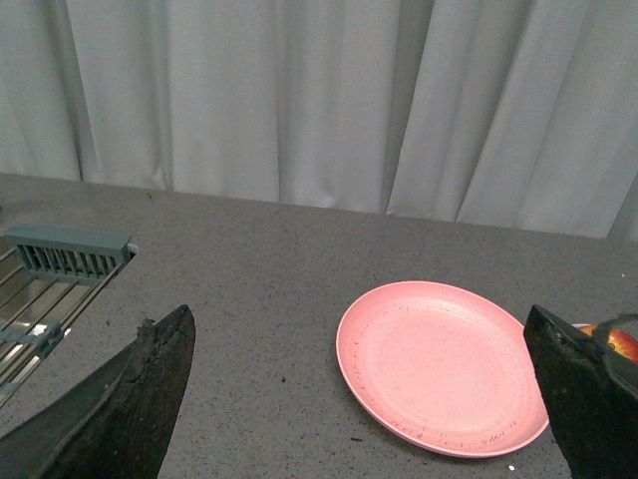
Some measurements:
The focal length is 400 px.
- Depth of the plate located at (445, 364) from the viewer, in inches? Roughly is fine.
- 17 in
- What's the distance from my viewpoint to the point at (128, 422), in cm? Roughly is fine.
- 7 cm
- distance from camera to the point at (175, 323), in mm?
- 88 mm
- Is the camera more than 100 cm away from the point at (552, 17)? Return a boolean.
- false
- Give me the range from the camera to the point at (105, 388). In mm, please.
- 69 mm
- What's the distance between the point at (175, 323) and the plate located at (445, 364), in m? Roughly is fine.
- 0.41 m
